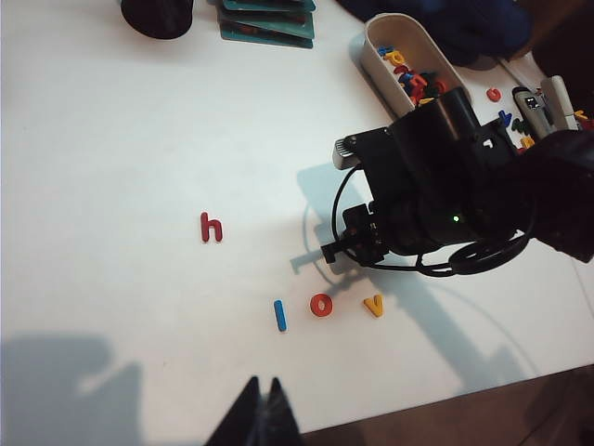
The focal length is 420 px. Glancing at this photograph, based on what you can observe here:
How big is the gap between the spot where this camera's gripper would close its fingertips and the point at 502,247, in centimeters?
23.8

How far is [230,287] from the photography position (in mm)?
436

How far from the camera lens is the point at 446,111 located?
11.55 inches

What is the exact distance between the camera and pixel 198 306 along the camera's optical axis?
41.8 cm

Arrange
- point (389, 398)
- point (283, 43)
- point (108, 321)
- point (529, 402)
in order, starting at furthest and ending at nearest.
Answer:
1. point (529, 402)
2. point (283, 43)
3. point (389, 398)
4. point (108, 321)

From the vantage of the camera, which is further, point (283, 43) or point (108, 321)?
point (283, 43)

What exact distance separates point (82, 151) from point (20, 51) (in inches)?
5.39

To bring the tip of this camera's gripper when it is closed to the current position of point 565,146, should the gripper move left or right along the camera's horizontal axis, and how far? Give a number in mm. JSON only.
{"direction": "right", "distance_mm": 163}

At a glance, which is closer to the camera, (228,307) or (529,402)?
(228,307)

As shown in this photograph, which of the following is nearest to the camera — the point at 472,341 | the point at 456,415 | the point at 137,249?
the point at 137,249

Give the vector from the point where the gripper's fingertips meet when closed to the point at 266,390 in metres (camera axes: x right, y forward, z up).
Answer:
(-0.028, 0.316, -0.124)

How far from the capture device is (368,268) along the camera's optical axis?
49.9 centimetres

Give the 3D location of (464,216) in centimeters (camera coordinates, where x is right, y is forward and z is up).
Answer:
(11.5, 30.4, 0.5)

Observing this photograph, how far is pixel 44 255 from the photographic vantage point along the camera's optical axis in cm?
38.9

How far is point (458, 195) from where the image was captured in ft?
1.00

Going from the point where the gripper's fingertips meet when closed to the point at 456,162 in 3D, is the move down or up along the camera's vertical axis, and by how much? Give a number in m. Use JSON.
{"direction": "up", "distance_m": 0.081}

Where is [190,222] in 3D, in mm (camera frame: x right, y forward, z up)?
(-121, 448, 2)

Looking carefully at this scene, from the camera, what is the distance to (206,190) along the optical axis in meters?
0.47

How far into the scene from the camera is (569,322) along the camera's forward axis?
57.3 centimetres

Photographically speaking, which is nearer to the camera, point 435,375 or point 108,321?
point 108,321

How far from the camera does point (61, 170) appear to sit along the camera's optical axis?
16.66 inches

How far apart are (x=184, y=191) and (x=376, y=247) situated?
0.21 m

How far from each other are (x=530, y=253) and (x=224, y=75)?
0.48 m

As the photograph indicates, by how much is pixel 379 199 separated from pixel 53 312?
309 mm

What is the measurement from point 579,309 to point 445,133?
1.466 feet

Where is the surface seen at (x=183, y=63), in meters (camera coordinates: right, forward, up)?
(-0.149, 0.519, 0.197)

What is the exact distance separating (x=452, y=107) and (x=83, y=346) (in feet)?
1.19
